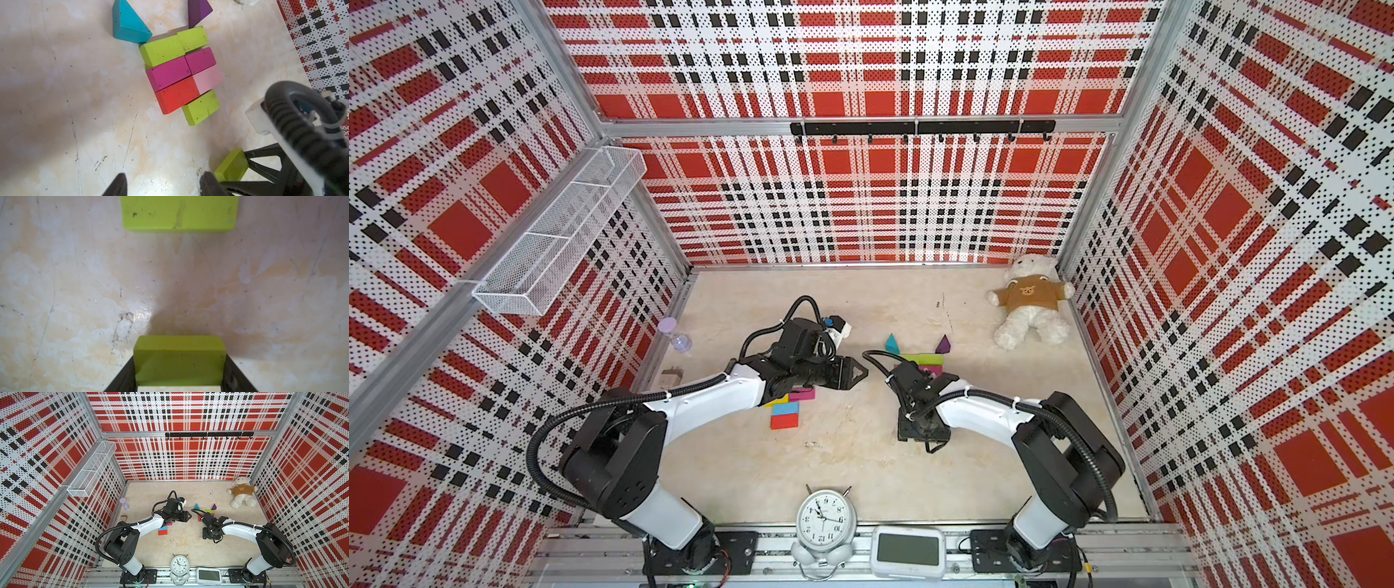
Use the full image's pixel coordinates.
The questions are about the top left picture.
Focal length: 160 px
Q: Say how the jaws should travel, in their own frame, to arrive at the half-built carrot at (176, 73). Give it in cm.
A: 1.7 right, then 0.5 up, then 14.6 forward
